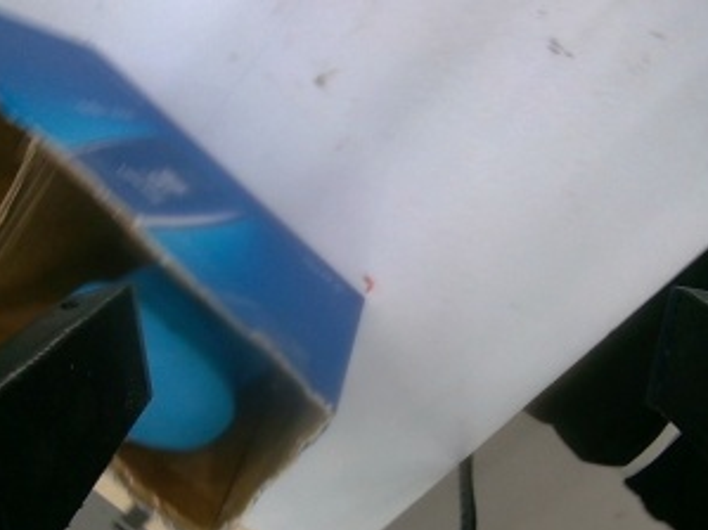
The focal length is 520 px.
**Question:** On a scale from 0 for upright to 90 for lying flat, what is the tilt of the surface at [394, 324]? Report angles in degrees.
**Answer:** 90

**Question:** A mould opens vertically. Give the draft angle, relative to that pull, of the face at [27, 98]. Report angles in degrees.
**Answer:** 1

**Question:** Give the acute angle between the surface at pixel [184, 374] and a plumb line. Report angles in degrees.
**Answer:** 49

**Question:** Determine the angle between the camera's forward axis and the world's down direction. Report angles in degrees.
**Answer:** 13

